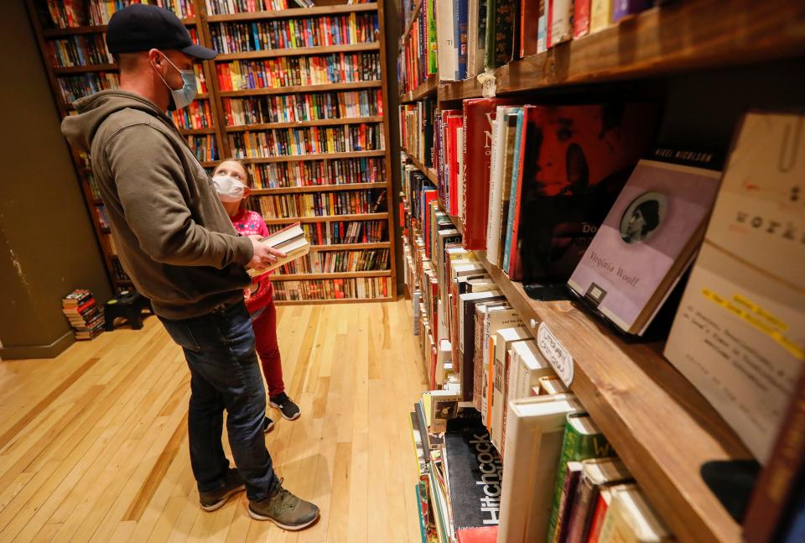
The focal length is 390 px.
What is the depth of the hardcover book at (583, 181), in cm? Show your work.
Edge pixels: (562, 105), (562, 283)
Actual span ≈ 27.3 cm
Apparent span = 283 − 105 = 178 px
Distance = focal length × actual span / apparent span = 390 × 27.3 / 178 = 59.8 cm
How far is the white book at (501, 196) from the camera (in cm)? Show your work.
Edge pixels: (506, 105), (489, 261)
Actual span ≈ 27.2 cm
Apparent span = √((506 − 489)² + (261 − 105)²) = 157 px
Distance = focal length × actual span / apparent span = 390 × 27.2 / 157 = 67.6 cm
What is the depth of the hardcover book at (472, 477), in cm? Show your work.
Edge pixels: (467, 410), (480, 527)
Actual span ≈ 30.0 cm
Apparent span = √((480 − 467)² + (527 − 410)²) = 118 px
Distance = focal length × actual span / apparent span = 390 × 30.0 / 118 = 99.2 cm
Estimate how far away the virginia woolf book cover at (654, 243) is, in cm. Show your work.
Edge pixels: (700, 153), (602, 318)
Actual span ≈ 23.4 cm
Apparent span = √((700 − 602)² + (318 − 153)²) = 192 px
Distance = focal length × actual span / apparent span = 390 × 23.4 / 192 = 47.5 cm
